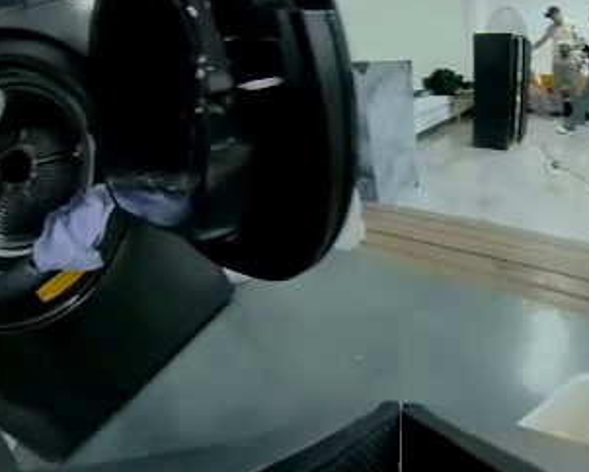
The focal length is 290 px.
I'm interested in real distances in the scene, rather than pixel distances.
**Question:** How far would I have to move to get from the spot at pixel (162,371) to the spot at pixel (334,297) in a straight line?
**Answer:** They're about 43.0 centimetres apart.

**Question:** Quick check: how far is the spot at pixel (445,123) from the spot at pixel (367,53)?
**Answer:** They're about 174.3 centimetres apart.

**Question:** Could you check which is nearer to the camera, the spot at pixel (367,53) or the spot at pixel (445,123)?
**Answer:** The spot at pixel (367,53) is the nearer one.

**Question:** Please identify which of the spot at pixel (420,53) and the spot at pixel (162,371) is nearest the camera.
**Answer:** The spot at pixel (162,371) is closest.

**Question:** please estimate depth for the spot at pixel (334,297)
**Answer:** Roughly 67.7 centimetres.

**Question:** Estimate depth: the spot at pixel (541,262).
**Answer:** Depth: 68.6 centimetres.

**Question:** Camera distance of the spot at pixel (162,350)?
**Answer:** Its depth is about 67.0 centimetres.

